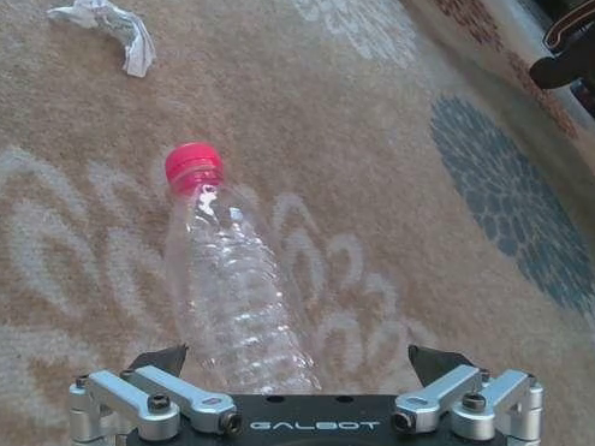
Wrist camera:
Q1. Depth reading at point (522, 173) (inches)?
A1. 32.1 in

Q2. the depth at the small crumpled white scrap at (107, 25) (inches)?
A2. 13.1 in

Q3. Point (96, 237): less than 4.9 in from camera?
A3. no

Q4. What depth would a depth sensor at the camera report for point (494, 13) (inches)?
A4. 61.7 in

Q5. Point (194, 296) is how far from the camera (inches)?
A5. 9.3 in

